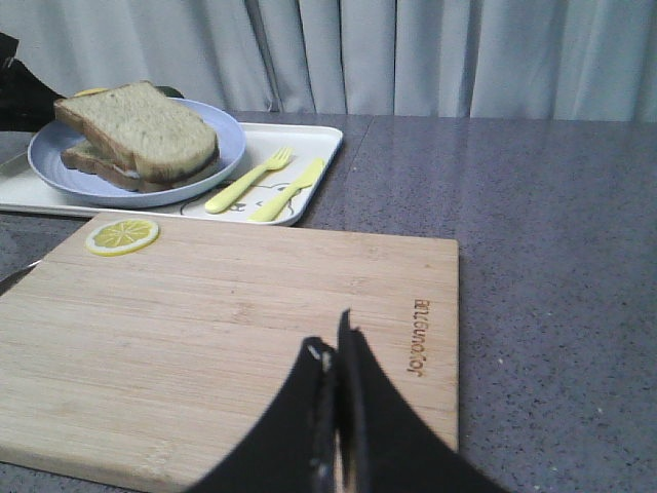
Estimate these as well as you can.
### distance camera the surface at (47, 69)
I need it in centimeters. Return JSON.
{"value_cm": 84.0}

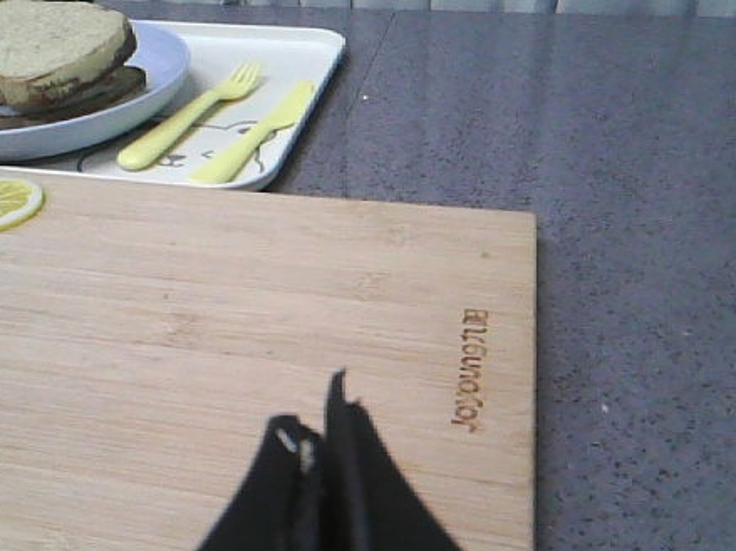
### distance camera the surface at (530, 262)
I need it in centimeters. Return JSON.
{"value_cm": 37.8}

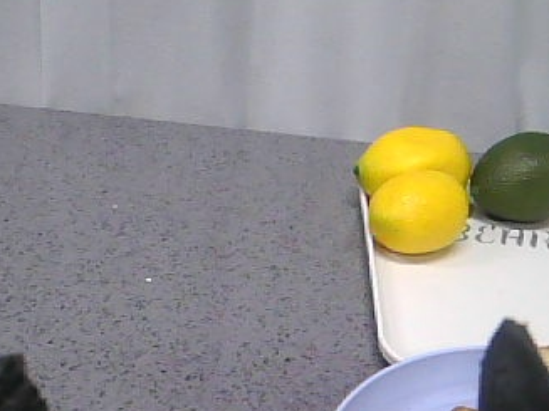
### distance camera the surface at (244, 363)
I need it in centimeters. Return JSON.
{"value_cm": 44.4}

